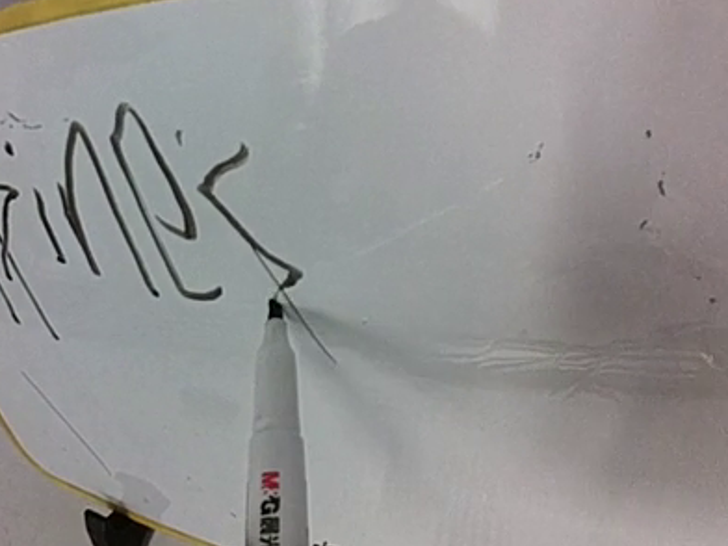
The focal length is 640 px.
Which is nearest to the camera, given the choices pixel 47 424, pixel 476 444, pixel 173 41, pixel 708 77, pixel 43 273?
pixel 708 77

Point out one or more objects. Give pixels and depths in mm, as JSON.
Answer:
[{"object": "white marker", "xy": [273, 491], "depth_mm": 100}]

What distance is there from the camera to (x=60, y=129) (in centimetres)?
13.2

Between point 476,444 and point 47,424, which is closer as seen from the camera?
point 476,444

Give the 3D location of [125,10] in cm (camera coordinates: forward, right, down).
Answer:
(10.7, -4.4, -5.0)

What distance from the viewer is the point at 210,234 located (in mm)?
133

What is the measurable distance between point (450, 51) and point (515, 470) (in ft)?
0.317

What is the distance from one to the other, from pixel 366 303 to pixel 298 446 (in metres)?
0.033

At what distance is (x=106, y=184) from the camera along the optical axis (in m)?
0.136

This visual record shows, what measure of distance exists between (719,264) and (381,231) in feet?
0.197

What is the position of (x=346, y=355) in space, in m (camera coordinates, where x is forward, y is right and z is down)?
(0.140, -0.004, 0.018)

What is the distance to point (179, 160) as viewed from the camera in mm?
125

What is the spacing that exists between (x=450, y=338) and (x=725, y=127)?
6.6 centimetres

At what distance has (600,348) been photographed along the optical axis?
0.374 feet

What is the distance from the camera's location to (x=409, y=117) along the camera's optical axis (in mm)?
101

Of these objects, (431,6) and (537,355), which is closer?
(431,6)

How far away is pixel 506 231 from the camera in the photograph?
10.7cm

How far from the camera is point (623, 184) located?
0.309ft
